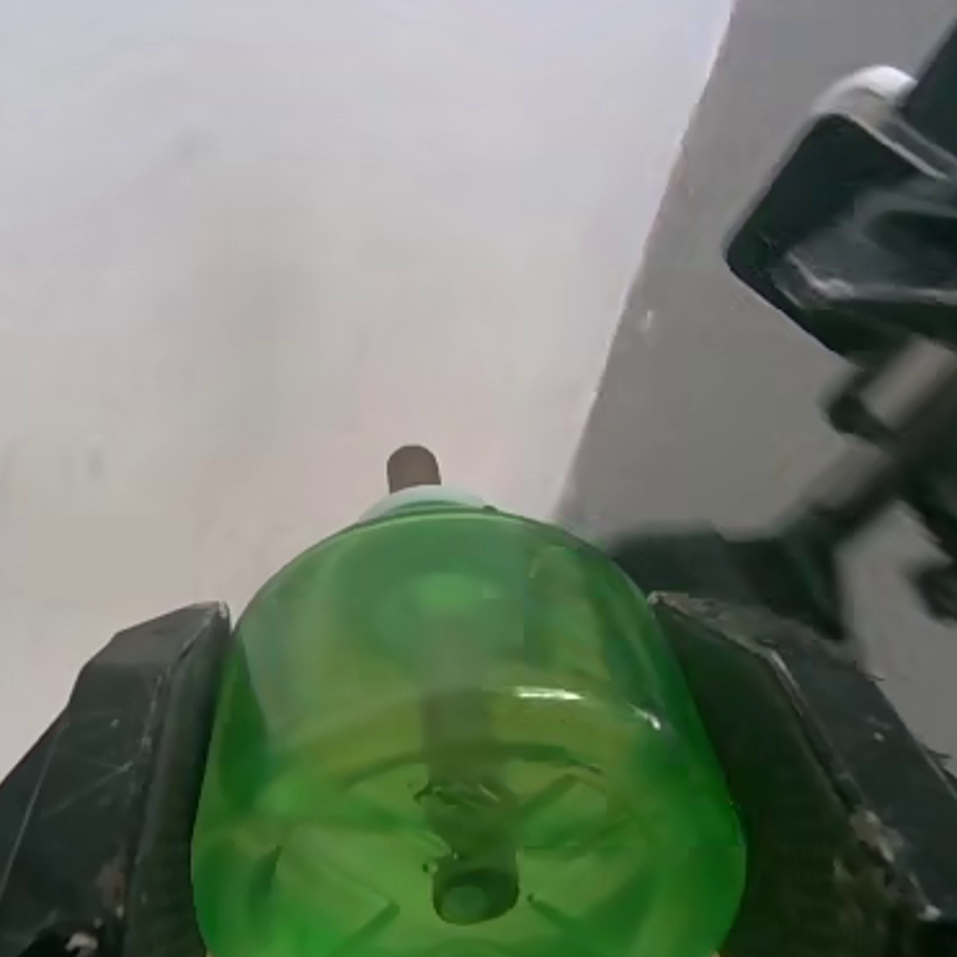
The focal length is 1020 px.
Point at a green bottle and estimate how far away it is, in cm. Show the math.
Position in the image: (470, 839)
Edge pixels: (212, 736), (739, 835)
Apparent size = sqrt((739 - 212)^2 + (835 - 736)^2) = 536 px
Physical size: about 4.2 cm
Distance = focal length * physical size / apparent size = 1020 * 4.2 / 536 = 8.0 cm
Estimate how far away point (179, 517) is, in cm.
34.2
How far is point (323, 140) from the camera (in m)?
0.339
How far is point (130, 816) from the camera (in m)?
0.066
